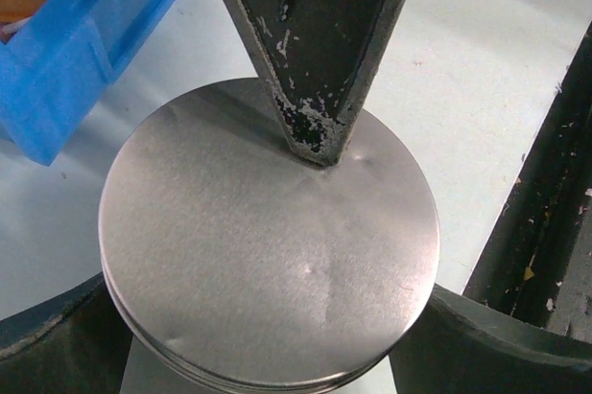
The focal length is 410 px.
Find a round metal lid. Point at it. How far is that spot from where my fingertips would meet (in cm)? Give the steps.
Where the fingertips would meet: at (260, 267), depth ≈ 14.9 cm
Round metal lid: at (271, 253), depth ≈ 9.2 cm
Forward = object depth - fingertip depth = 9.2 - 14.9 = -5.7 cm
Right of the fingertips ≈ 0.3 cm
Down from the fingertips ≈ -1.0 cm
Distance = √(forward² + right² + down²) = √((-5.7)² + 0.3² + (-1.0)²) = 5.8 cm
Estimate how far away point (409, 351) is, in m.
0.12
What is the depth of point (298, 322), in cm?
8.6
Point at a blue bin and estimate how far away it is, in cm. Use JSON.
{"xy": [19, 88], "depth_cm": 11.6}
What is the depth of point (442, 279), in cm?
16.8
